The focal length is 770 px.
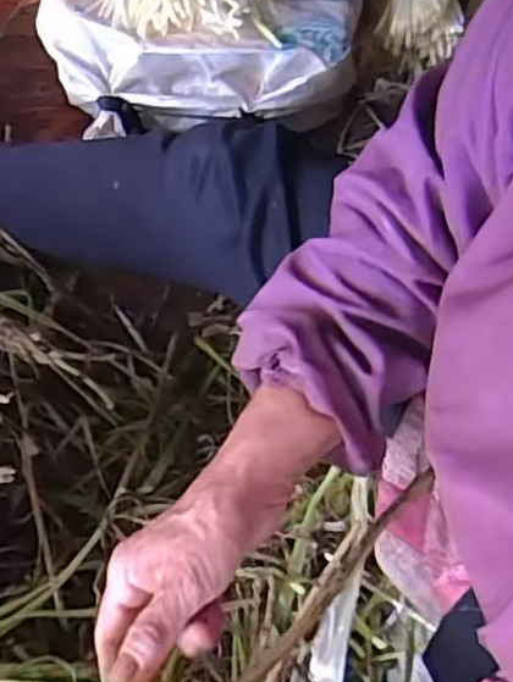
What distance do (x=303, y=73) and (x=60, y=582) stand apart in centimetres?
55.1

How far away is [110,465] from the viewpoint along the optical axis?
617mm

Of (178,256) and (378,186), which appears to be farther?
(178,256)

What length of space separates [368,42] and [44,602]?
683 millimetres

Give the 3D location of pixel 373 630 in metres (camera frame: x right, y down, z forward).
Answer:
(0.076, 0.189, 0.527)

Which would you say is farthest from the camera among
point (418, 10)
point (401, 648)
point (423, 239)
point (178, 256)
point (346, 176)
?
point (418, 10)

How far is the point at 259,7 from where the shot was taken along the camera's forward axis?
76.5cm

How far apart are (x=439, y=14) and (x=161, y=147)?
0.371 m

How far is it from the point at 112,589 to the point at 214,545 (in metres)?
0.061

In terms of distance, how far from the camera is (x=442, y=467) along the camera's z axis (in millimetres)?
332

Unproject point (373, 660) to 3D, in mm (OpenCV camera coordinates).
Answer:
(75, 205, 518)

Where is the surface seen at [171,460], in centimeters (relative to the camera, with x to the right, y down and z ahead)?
(-6.6, 9.2, 60.3)

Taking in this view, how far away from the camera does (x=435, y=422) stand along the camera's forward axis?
13.58 inches

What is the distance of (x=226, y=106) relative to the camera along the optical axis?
84.1cm

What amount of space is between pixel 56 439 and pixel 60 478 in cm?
3.6

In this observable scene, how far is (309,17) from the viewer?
0.786 m

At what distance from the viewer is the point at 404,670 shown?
50.9 centimetres

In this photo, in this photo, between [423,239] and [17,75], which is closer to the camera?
[423,239]

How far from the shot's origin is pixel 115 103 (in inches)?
33.17

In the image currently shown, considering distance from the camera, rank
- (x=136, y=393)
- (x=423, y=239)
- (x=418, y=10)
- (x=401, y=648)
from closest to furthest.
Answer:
(x=423, y=239)
(x=401, y=648)
(x=136, y=393)
(x=418, y=10)

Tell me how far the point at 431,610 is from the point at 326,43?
0.558 m

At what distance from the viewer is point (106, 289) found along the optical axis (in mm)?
795

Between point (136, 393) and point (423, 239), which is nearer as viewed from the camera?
point (423, 239)
